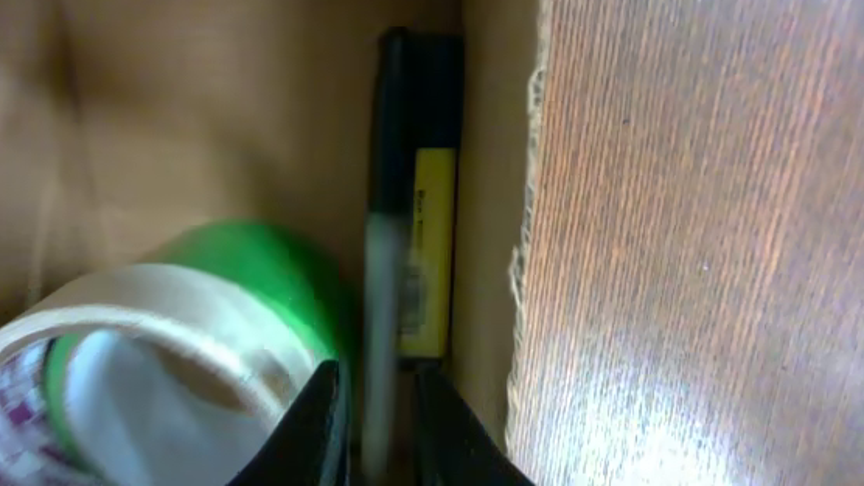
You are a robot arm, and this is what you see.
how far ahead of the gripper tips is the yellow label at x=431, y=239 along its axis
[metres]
The yellow label at x=431, y=239: 0.069 metres.
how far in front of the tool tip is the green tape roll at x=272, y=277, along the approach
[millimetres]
53 millimetres along the approach axis.
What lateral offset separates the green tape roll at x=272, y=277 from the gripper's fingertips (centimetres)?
Estimate: 3.3 centimetres left.
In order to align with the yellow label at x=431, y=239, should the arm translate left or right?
For the yellow label at x=431, y=239, it's right.
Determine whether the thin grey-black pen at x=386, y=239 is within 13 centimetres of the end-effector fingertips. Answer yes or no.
yes
